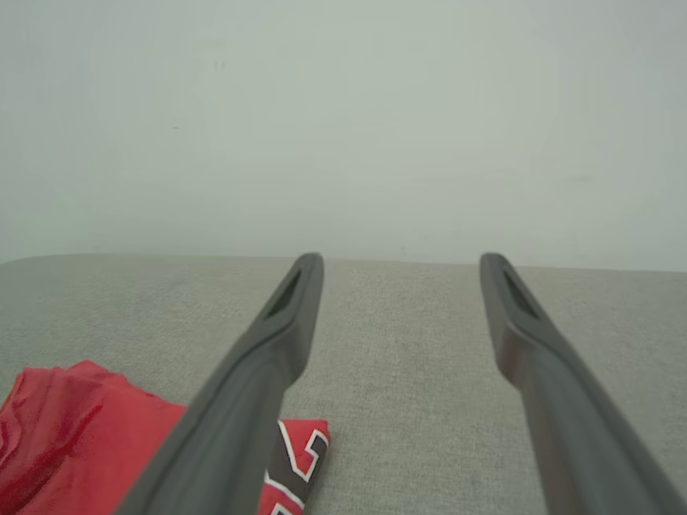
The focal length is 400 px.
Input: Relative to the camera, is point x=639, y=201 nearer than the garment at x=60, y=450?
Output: nope
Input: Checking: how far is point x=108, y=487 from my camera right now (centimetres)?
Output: 24.5 cm
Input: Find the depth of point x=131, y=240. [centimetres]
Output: 84.2 cm
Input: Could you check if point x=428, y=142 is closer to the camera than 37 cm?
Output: nope
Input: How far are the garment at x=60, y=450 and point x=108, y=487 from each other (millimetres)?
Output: 40 mm
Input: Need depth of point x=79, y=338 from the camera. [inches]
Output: 16.0 in
